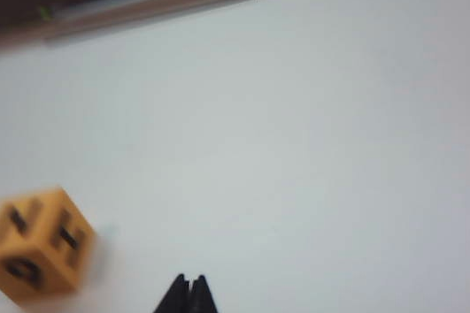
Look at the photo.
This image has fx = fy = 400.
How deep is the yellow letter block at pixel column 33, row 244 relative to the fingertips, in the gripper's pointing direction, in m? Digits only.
0.107

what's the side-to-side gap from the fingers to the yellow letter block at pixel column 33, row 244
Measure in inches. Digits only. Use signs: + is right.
-4.3

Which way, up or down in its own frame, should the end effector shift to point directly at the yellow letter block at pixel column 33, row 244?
down

